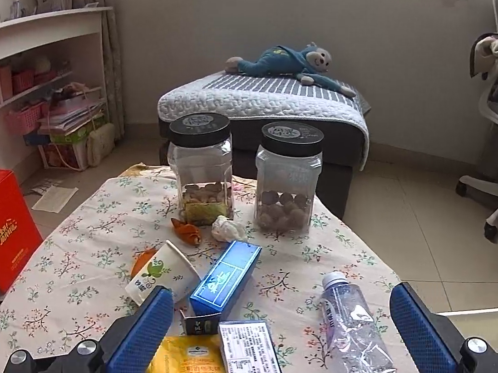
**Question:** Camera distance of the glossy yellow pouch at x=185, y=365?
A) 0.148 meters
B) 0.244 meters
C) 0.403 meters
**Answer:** B)

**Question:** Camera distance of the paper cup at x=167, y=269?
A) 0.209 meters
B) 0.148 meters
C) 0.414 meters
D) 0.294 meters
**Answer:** D)

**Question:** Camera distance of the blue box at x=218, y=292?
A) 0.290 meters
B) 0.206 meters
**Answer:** A)

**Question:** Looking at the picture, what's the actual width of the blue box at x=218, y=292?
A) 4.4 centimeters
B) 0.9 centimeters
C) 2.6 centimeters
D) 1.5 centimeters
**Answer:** A)

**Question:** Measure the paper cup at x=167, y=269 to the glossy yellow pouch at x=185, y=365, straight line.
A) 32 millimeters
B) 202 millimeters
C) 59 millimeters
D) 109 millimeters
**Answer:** D)

